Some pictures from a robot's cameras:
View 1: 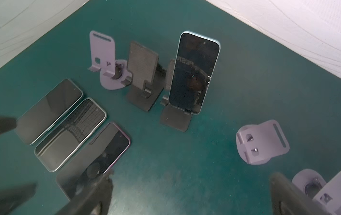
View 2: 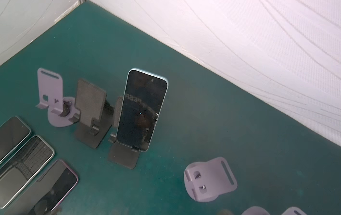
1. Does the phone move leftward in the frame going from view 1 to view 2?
yes
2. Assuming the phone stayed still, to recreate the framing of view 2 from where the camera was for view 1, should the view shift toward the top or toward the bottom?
toward the top
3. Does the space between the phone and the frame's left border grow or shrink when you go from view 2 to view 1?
grow
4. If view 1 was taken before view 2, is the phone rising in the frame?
no
